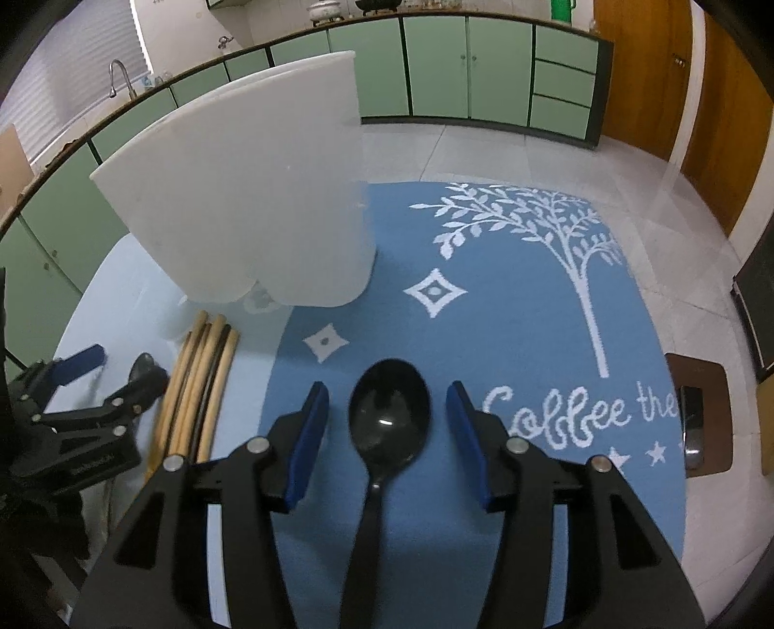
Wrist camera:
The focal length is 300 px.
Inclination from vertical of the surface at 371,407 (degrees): 81°
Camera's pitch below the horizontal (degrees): 55°
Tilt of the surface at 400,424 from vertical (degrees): 71°
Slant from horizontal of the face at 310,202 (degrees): 85°
